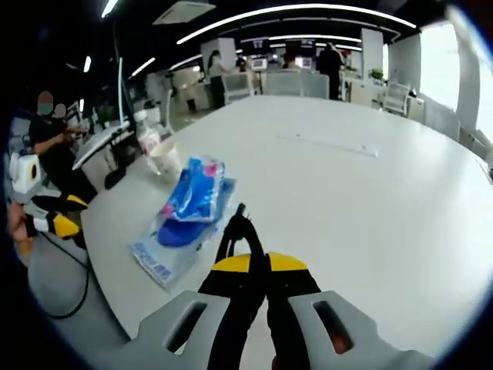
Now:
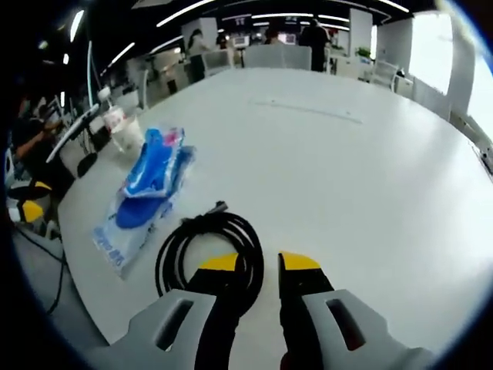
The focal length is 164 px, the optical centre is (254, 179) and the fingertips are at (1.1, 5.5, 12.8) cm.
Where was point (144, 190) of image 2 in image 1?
[192, 215]
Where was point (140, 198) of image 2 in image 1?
[187, 222]
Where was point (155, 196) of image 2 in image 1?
[202, 221]
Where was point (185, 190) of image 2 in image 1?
[226, 216]
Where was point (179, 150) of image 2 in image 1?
[222, 182]
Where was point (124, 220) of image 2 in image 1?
[167, 238]
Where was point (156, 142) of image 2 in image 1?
[198, 171]
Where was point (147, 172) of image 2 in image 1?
[192, 199]
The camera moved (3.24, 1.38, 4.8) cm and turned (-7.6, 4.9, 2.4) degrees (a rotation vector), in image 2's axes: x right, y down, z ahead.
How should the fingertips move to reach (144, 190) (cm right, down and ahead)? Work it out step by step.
In image 1: (192, 215)
Lens distortion: too large to triangulate
Depth: about 18.0 cm
Right of the camera: about -14.4 cm
Down from the camera: about 1.4 cm
Offset = (right, down, depth) - fingertips = (-14.4, 1.4, 18.0) - (1.1, 5.5, 12.8) = (-15.5, -4.1, 5.2) cm
Would the fingertips close on that exact spot? no
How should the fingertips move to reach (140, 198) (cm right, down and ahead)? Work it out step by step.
In image 1: (187, 222)
Lens distortion: too large to triangulate
Depth: about 19.6 cm
Right of the camera: about -16.7 cm
Down from the camera: about 2.8 cm
Offset = (right, down, depth) - fingertips = (-16.7, 2.8, 19.6) - (1.1, 5.5, 12.8) = (-17.8, -2.7, 6.8) cm
Would the fingertips close on that exact spot? no
